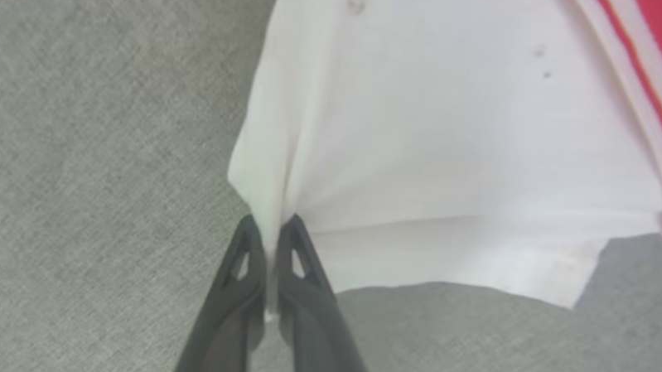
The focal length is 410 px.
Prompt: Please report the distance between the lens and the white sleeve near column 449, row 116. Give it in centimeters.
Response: 11.9 cm

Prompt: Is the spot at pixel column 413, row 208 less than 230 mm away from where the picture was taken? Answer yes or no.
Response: Yes

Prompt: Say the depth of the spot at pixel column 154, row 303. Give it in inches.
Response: 5.5 in

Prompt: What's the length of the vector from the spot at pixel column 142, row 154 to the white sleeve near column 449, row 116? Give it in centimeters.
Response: 9.5 cm

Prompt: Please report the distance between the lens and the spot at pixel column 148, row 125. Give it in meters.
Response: 0.123 m

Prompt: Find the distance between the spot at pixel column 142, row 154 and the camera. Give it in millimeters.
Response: 126 mm

